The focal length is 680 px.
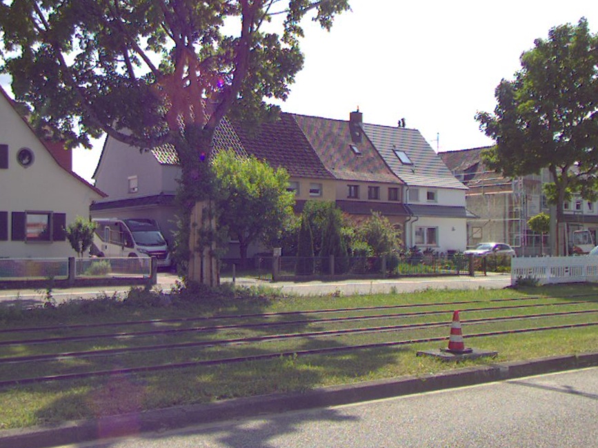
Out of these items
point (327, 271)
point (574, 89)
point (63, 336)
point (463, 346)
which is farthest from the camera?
point (327, 271)

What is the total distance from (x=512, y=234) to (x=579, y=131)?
104 ft

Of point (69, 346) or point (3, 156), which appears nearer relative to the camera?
point (69, 346)

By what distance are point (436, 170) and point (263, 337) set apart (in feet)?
146

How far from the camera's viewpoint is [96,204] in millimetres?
42020

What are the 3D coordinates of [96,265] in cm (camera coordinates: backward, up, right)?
(-2787, -168, -860)

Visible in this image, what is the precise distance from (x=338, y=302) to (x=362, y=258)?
16.1 metres

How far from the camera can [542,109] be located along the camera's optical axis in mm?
27456

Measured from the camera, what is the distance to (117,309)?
13615 millimetres

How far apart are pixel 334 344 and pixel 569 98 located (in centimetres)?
1985

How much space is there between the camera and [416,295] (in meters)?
19.2

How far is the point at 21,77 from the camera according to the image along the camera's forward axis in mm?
16201

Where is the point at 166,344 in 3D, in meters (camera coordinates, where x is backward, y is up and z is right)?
(-9.55, -1.67, -1.90)

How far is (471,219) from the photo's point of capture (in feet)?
194

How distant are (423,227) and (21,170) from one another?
31.7 meters

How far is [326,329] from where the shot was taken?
38.6ft

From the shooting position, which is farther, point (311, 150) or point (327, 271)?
point (311, 150)

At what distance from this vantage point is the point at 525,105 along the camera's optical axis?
91.3ft

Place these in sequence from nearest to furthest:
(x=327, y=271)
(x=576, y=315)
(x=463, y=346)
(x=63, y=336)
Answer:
(x=463, y=346) → (x=63, y=336) → (x=576, y=315) → (x=327, y=271)

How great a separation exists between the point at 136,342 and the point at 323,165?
3637 cm

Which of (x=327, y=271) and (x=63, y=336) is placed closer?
(x=63, y=336)

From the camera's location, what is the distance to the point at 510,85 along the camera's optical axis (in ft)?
100

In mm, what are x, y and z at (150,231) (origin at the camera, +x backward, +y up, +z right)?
(-35485, -375, -7903)
